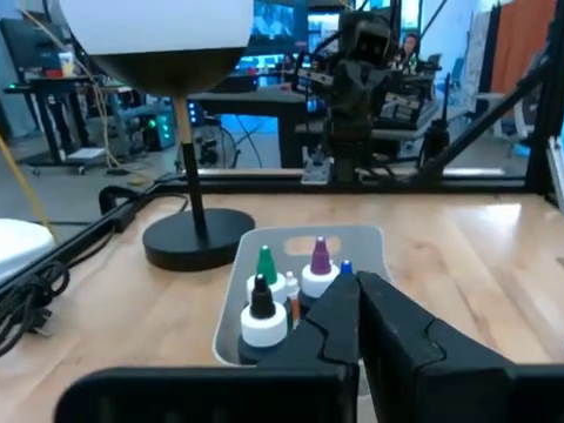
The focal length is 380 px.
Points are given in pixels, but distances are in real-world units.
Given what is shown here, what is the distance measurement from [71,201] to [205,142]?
1.183 metres

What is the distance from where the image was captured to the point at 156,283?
0.464m

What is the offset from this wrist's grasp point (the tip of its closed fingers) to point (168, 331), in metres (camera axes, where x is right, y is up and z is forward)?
(-0.129, -0.097, 0.271)

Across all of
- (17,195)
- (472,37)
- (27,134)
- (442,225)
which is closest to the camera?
(442,225)

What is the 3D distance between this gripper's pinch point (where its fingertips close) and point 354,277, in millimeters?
9

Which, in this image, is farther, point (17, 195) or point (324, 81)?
point (17, 195)

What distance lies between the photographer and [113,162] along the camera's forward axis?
412.9 centimetres

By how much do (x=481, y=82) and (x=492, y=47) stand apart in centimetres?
39.6

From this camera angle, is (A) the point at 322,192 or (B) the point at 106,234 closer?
(B) the point at 106,234

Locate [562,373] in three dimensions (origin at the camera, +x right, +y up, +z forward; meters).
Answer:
(0.026, -0.015, 0.033)

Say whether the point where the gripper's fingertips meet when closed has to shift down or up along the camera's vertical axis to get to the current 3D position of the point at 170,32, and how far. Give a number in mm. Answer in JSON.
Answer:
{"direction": "up", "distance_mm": 193}

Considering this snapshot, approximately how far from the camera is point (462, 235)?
0.529m

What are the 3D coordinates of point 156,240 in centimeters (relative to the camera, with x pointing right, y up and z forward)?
(-16.2, -3.8, 51.5)

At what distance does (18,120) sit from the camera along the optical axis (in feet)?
15.524

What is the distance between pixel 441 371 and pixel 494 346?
0.328 metres

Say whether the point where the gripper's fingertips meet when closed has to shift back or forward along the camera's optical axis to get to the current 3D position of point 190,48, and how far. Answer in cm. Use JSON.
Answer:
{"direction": "forward", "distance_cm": 28.1}

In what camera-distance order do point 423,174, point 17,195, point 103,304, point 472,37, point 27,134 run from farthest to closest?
1. point 27,134
2. point 472,37
3. point 17,195
4. point 423,174
5. point 103,304

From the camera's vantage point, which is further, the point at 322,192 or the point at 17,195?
the point at 17,195

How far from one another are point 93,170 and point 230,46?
412.0 cm

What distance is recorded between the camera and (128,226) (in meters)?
0.636

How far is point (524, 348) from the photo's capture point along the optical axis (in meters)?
0.312

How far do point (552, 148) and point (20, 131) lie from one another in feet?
18.072

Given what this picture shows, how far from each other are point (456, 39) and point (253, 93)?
357.7 centimetres

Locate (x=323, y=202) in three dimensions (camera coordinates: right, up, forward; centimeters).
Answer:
(7.8, 1.6, 69.2)

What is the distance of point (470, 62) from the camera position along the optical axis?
3934 mm

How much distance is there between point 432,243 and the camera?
20.14 inches

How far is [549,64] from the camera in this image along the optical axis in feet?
1.973
